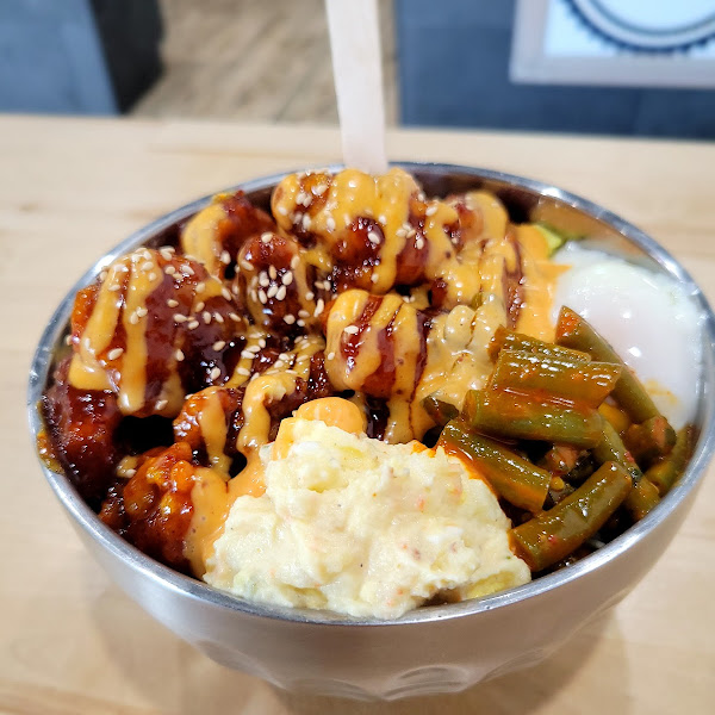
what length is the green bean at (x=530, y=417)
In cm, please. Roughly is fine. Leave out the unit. 3
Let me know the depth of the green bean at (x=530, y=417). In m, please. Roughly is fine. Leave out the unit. 0.27
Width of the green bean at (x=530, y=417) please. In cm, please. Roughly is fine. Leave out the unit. 1
